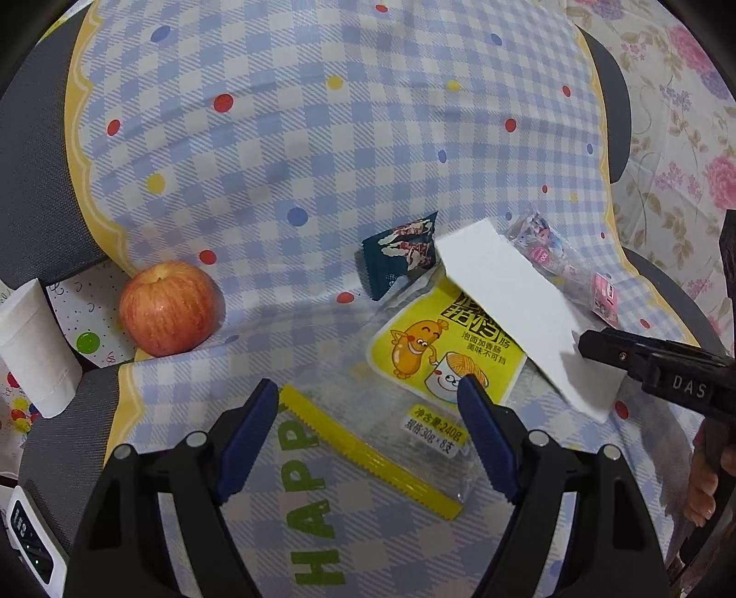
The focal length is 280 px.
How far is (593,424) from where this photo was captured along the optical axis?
121 millimetres

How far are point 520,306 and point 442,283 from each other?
0.194 feet

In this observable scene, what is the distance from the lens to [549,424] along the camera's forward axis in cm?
12.7

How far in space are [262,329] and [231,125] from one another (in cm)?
14.3

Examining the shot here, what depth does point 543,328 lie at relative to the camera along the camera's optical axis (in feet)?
0.55

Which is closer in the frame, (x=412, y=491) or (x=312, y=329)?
(x=412, y=491)

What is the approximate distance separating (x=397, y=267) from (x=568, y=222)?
240 millimetres

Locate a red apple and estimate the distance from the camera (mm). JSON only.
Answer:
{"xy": [168, 308], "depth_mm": 156}

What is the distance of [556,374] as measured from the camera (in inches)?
5.74

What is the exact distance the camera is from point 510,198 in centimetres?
25.1

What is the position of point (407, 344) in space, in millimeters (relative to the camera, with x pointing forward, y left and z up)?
(160, -23, -19)

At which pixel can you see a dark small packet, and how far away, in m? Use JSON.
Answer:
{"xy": [400, 253], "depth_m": 0.211}

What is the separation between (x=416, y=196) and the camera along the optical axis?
0.706 feet

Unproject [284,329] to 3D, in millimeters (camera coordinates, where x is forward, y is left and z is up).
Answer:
(192, 57, -13)

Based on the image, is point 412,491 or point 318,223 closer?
point 412,491

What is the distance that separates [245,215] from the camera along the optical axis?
0.18 m

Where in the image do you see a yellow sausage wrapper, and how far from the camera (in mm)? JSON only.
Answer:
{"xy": [433, 368], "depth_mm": 149}

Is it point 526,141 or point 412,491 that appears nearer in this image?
point 412,491

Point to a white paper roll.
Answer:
(32,350)

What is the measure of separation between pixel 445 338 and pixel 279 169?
14.9 cm

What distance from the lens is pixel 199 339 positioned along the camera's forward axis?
181 mm
